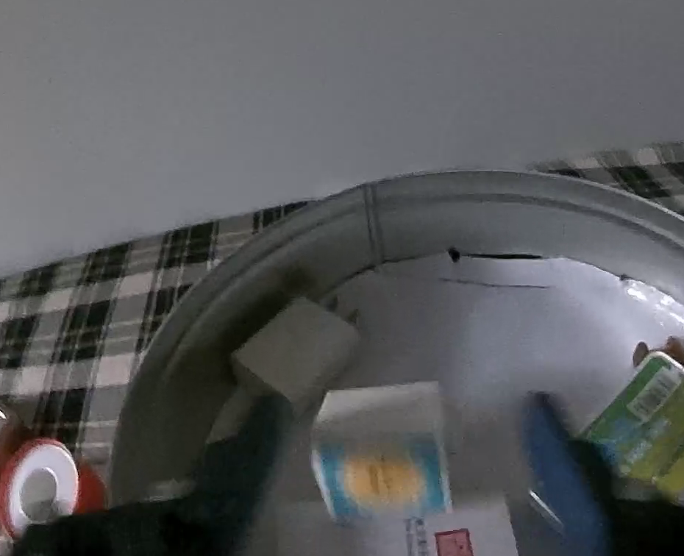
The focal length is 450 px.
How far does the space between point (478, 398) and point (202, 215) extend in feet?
0.77

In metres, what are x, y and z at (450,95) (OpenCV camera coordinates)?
(0.072, -0.126, 0.286)

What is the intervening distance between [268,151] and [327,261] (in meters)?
0.12

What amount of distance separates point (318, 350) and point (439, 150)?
19.3 centimetres

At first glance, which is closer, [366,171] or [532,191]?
[532,191]

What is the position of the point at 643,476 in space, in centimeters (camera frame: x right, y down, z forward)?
(9.8, 6.7, 11.4)

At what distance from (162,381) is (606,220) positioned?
0.21m

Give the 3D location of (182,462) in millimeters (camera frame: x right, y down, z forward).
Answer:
(-64, 70, 158)

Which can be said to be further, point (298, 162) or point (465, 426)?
point (298, 162)

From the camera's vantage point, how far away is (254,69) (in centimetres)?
25.7

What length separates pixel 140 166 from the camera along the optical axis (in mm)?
288

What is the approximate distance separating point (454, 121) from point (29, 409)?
0.34 meters

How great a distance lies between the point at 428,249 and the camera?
9.44 inches

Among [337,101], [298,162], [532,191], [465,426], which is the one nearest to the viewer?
[465,426]

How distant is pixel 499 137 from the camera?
0.31 meters

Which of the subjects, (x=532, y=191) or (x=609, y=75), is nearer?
(x=532, y=191)

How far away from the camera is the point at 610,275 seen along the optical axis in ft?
0.70

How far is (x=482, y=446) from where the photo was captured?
171 mm

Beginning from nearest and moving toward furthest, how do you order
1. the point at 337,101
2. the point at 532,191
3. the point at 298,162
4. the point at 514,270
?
the point at 532,191 → the point at 514,270 → the point at 337,101 → the point at 298,162

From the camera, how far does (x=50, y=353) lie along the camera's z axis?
250 millimetres

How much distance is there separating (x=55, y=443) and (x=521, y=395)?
220mm

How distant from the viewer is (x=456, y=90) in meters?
0.28

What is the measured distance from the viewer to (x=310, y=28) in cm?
24.4
